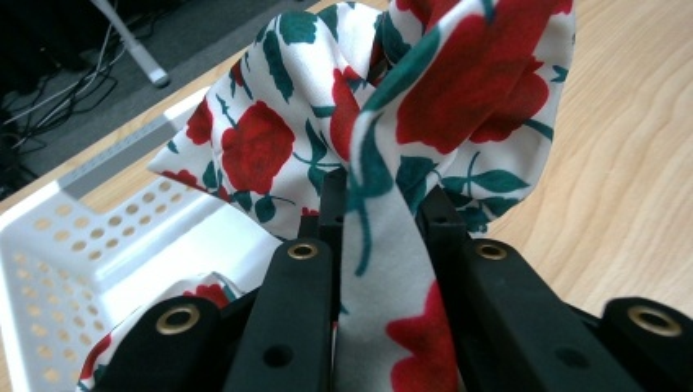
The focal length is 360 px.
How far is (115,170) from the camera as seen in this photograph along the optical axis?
23.8 cm

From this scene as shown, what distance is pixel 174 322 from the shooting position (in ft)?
0.203

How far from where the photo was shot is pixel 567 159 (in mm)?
262

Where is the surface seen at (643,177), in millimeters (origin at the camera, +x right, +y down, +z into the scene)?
(207, -13, 243)

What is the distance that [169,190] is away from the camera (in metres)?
0.270

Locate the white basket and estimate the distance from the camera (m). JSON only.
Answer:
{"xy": [74, 270], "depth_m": 0.249}

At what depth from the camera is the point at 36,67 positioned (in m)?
1.602

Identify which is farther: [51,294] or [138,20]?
[138,20]

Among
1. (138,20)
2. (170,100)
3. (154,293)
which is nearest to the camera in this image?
(154,293)

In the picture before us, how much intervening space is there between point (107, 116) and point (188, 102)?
151.5cm

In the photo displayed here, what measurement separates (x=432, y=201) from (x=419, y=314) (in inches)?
1.38

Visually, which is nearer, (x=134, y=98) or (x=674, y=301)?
(x=674, y=301)

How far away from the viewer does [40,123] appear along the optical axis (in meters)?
1.487

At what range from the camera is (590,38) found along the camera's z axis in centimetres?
32.7

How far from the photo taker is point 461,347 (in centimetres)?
6.9

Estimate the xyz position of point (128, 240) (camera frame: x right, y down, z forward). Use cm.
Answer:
(-16.6, 3.5, 27.0)

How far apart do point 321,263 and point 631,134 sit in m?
0.298

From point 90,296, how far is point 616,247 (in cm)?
35.3
